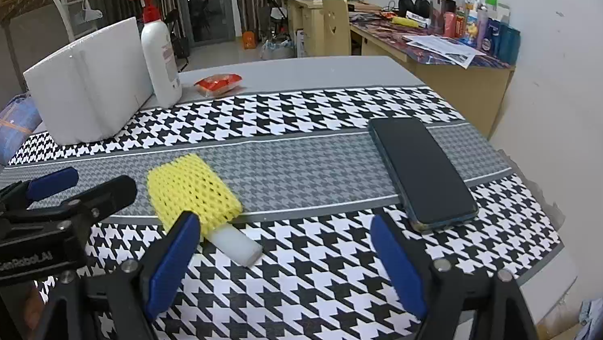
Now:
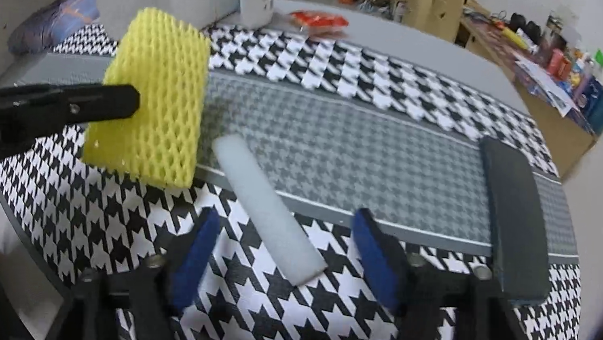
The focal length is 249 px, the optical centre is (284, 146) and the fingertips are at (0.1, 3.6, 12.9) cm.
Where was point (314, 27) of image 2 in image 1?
[215, 91]
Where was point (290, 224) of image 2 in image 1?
[231, 231]
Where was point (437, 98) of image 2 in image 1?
[324, 108]
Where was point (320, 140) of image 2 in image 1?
[236, 173]
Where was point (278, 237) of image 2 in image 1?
[226, 241]
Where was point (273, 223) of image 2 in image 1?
[219, 232]
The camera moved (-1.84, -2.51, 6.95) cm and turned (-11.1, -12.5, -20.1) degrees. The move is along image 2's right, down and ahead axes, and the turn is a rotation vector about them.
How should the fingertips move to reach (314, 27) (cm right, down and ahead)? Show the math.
Same point in image 1: (215, 91)
Lens distortion: too large to triangulate
Depth ≈ 28.8 cm
Right of the camera ≈ 3.8 cm
Down from the camera ≈ -15.1 cm
From the fingertips = (right, down, depth) - fingertips = (3.8, -15.1, 28.8) - (0.1, 3.6, 12.9) = (3.7, -18.7, 15.9) cm
Between the fingers? no
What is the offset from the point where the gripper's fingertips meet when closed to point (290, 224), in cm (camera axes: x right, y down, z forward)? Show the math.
Same point in image 1: (231, 231)
Lens distortion: small
Corrected for the turn = (231, 231) rotated by (11.1, 12.5, 20.1) degrees = (270, 167)
Disparity in y = 167 - 224 = -57 px
Pixels from centre = 167 - 146 = 21 px
Depth = (focal length · move down - pixels from centre · move ahead) / disparity = (249 · (-2.51) - 21 · 6.95) / (-57) = (-624.99 - 145.95) / (-57) = -770.94 / (-57) = 13.5 cm
Right of the camera ≈ 0.3 cm
Down from the camera ≈ 4.4 cm
From the fingertips = (right, down, depth) - fingertips = (0.3, 4.4, 13.5) - (0.1, 3.6, 12.9) = (0.2, 0.8, 0.6) cm
Between the fingers? yes
